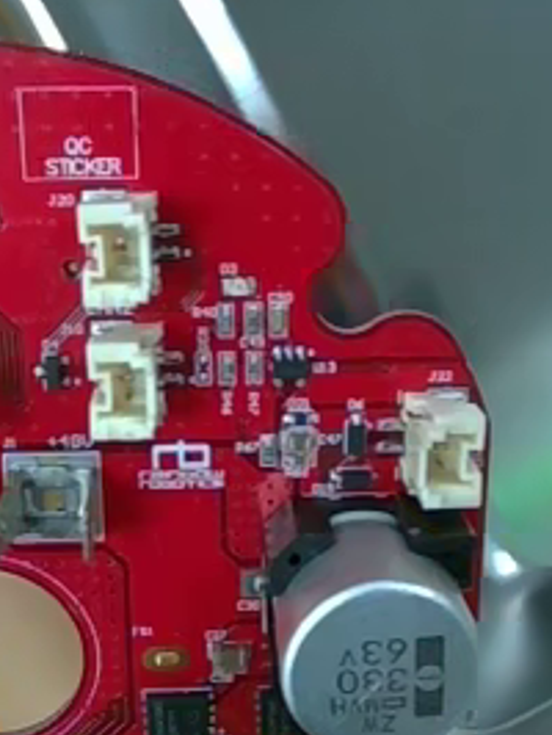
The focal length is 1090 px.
How far is the round red circuit board at pixel 40,501 from where the picture was taken? [inches] 4.1
How far is pixel 385,484 from where the picture was taken? [inches] 4.3
How far is pixel 136,675 from where the picture was taken? [inches] 4.4
How far is pixel 23,164 from where the picture was taken? [inches] 3.8
How far is pixel 169,186 from where the picture was taken? [inches] 3.9
How far is pixel 523,435 from where the picture was taken? [inches] 8.6
